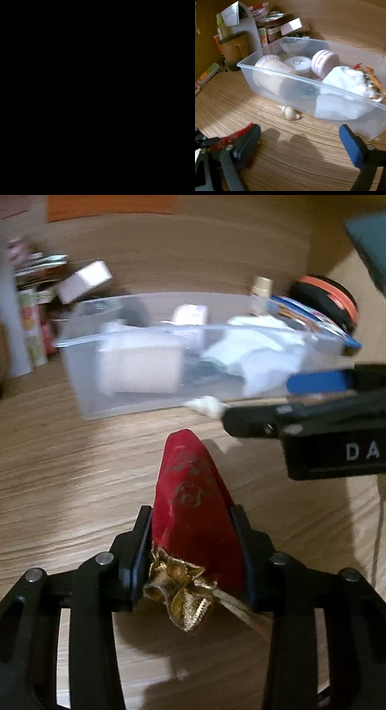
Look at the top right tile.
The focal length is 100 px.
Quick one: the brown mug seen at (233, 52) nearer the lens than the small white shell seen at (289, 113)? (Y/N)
N
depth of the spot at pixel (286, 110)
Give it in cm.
16.1
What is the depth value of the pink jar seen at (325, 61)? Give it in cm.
17.4
